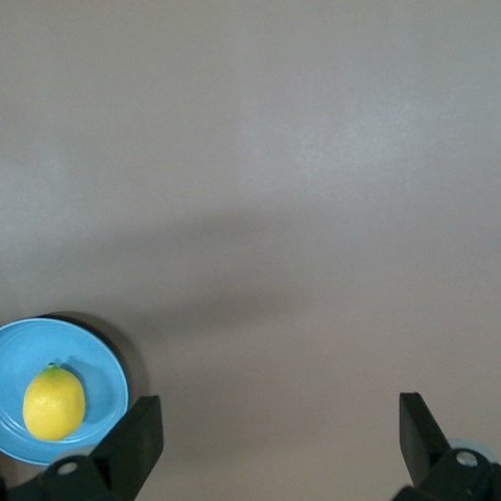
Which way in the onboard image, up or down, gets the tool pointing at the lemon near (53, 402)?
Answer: Down
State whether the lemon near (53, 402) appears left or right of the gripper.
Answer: Left
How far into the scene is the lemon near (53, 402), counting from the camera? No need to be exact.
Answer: 18 inches
